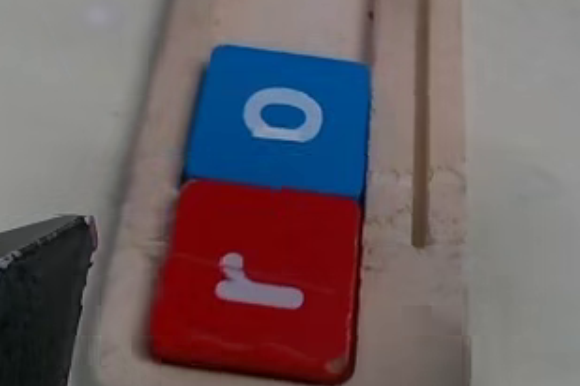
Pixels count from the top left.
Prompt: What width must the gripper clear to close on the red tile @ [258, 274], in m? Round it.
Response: Around 0.03 m.

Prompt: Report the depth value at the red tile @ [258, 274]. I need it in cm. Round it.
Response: Around 12 cm.

